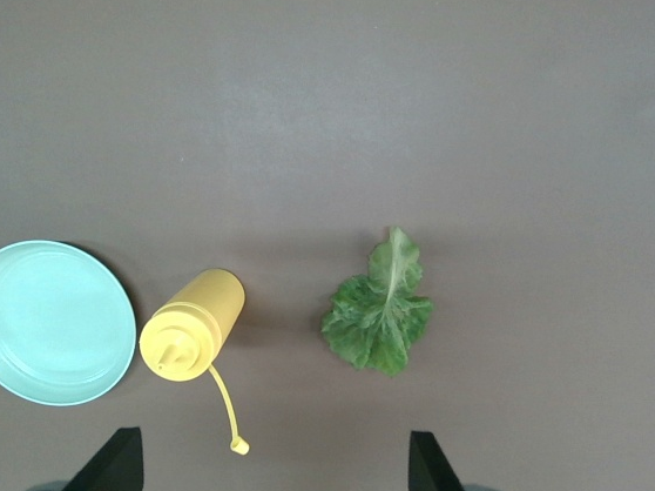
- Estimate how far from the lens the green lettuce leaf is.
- about 51.5 centimetres
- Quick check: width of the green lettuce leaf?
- about 10.6 centimetres
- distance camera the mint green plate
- about 53.5 centimetres
